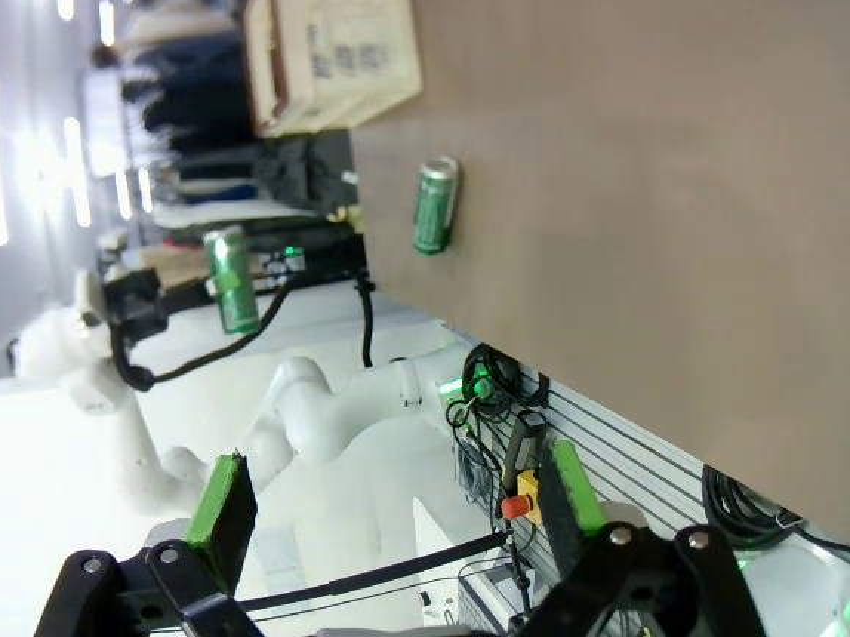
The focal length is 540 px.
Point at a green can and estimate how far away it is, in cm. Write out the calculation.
Pixel: (225, 245)
Opposite edges: (215, 285), (251, 277)
Size in the image = sqrt((251 - 215)^2 + (285 - 277)^2) = 37 px
Actual size ≈ 5.0 cm
Distance = focal length * actual size / size in the image = 540 * 5.0 / 37 = 73.0 cm
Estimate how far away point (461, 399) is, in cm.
94.1
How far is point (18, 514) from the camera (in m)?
1.686
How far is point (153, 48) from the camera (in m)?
1.466
